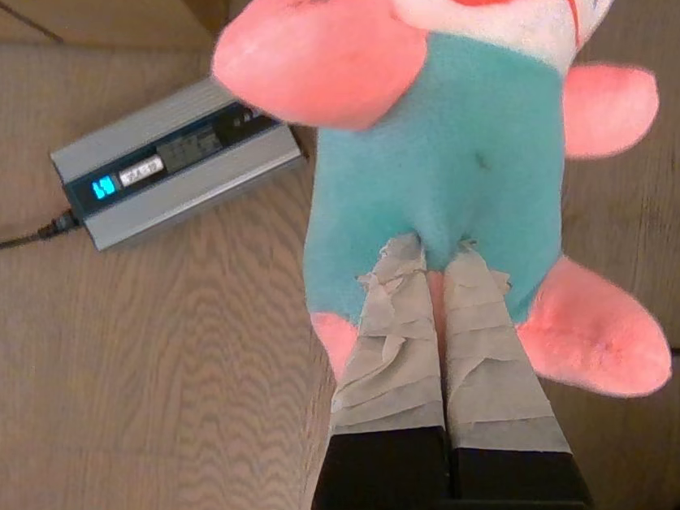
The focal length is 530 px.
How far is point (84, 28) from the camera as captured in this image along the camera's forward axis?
0.509 metres

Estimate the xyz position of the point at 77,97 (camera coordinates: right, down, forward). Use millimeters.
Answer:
(-272, -164, 573)

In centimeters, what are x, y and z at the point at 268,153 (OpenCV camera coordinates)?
(-6.8, -9.6, 51.5)

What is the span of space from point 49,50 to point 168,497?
1.626ft

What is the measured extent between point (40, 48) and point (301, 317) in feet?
1.271

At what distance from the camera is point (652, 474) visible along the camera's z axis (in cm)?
55.9

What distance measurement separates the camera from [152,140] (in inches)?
20.39

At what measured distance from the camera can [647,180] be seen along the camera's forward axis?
54.7cm

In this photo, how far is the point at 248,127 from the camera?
0.513m

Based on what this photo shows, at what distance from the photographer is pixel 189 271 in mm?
577

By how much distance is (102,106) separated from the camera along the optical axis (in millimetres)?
572

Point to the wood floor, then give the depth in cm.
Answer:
[58,399], 59.4 cm

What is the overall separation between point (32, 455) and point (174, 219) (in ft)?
1.058

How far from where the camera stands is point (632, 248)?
0.551 metres

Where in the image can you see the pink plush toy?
(440, 164)

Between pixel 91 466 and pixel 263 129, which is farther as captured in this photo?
pixel 91 466

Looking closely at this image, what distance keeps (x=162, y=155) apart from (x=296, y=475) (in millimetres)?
367
